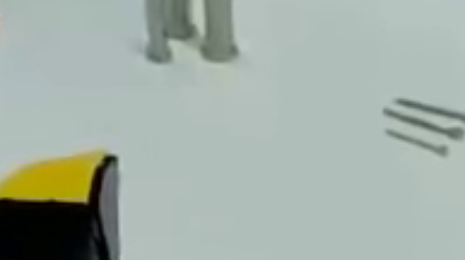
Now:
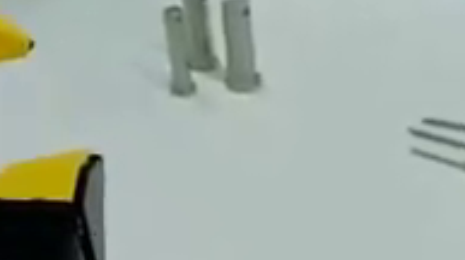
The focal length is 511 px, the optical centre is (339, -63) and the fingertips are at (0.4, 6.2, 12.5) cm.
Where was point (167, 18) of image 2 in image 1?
out of view
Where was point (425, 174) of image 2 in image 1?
[402, 155]
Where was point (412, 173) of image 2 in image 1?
[390, 154]
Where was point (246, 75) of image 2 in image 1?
[224, 46]
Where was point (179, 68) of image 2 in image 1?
[156, 35]
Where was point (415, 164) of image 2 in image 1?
[391, 145]
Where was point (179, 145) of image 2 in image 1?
[157, 112]
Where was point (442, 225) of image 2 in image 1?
[415, 206]
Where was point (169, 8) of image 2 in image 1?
out of view
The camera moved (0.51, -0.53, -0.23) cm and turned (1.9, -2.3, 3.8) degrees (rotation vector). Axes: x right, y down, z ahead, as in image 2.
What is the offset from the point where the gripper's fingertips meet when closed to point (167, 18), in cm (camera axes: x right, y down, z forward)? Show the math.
Same point in image 1: out of view, so can't triangulate
Depth by eye ≈ 32.0 cm
Right of the camera ≈ -11.3 cm
Down from the camera ≈ 5.3 cm
From the fingertips = (right, down, depth) - fingertips = (-11.3, 5.3, 32.0) - (0.4, 6.2, 12.5) = (-11.7, -0.9, 19.5) cm
Would closing now pinch that exact spot? no
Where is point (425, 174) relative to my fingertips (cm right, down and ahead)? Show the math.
Same point in image 1: (402, 155)
Lens distortion: too large to triangulate
Depth by eye ≈ 26.0 cm
Right of the camera ≈ 4.8 cm
Down from the camera ≈ 13.2 cm
From the fingertips = (right, down, depth) - fingertips = (4.8, 13.2, 26.0) - (0.4, 6.2, 12.5) = (4.4, 7.0, 13.5) cm
Would closing now pinch that exact spot? no
